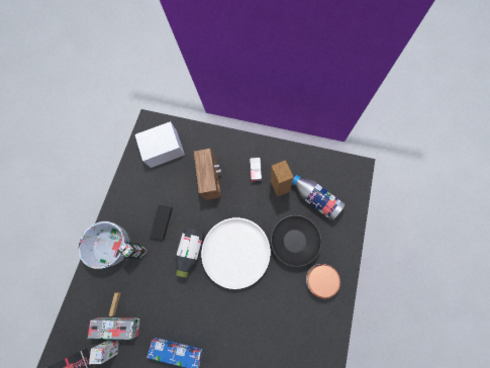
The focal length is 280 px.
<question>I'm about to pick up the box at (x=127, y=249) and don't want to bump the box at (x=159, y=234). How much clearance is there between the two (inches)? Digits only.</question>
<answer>1.2</answer>
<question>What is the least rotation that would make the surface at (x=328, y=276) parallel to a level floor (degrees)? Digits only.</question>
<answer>0</answer>
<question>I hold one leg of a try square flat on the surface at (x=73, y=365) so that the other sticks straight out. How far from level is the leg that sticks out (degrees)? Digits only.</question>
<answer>0</answer>
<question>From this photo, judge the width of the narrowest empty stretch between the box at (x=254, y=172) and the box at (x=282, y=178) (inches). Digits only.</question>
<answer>1.1</answer>
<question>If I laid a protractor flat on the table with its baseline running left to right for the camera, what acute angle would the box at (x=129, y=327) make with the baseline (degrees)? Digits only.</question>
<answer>2</answer>
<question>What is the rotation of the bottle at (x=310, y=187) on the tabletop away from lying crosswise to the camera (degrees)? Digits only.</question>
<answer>40</answer>
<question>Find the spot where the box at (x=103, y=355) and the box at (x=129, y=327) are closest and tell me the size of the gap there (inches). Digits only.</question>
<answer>0.5</answer>
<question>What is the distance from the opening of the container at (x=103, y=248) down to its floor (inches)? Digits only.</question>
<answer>1.9</answer>
